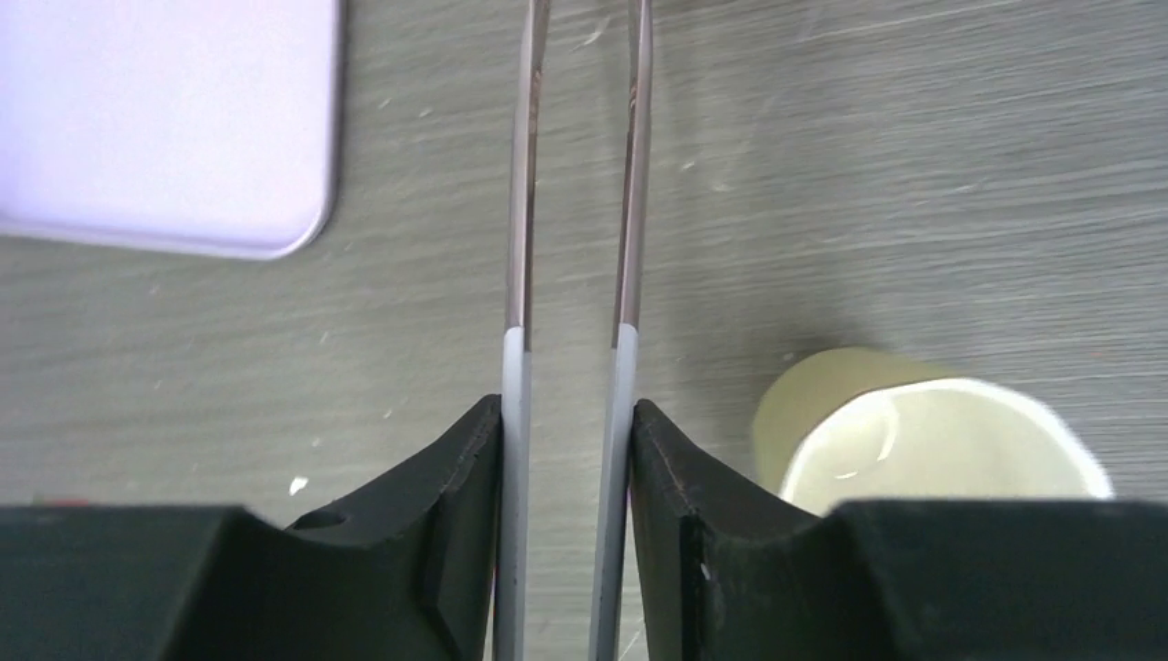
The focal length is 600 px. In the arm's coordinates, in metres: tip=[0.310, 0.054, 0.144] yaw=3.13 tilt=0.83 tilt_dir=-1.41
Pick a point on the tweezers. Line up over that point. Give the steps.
Tweezers: pixel (614, 462)
Spot straight below the gripper: (621, 360)
Gap right in the picture ≈ 0.014 m
Gap up in the picture ≈ -0.008 m
Picture right, in the arm's axes = (cos(yaw), sin(yaw)) = (cos(3.13), sin(3.13)) = (-1.000, 0.012)
Picture up, in the arm's axes = (-sin(yaw), cos(yaw)) = (-0.012, -1.000)
Move = gap right · picture right + gap up · picture up = 0.014 · (-1.000, 0.012) + (-0.008) · (-0.012, -1.000) = (-0.014, 0.008) m
Target = tip + move = (0.310, 0.054) + (-0.014, 0.008) = (0.296, 0.062) m
Distance to move = √((-0.014)² + 0.008²) = 0.016 m
Already lined up (within 0.02 m)? 0.016 < 0.02, so yes
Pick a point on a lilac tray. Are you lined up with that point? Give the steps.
Lilac tray: pixel (168, 97)
Spot straight below the gripper: (621, 360)
Gap right in the picture ≈ -0.233 m
Gap up in the picture ≈ 0.133 m
Picture right, in the arm's axes = (cos(yaw), sin(yaw)) = (cos(3.13), sin(3.13)) = (-1.000, 0.012)
Picture up, in the arm's axes = (-sin(yaw), cos(yaw)) = (-0.012, -1.000)
Move = gap right · picture right + gap up · picture up = -0.233 · (-1.000, 0.012) + 0.133 · (-0.012, -1.000) = (0.231, -0.136) m
Target = tip + move = (0.310, 0.054) + (0.231, -0.136) = (0.541, -0.082) m
Distance to move = √(0.231² + (-0.136)²) = 0.268 m
Lined up (within 0.02 m)? 0.268 ≥ 0.02, so no
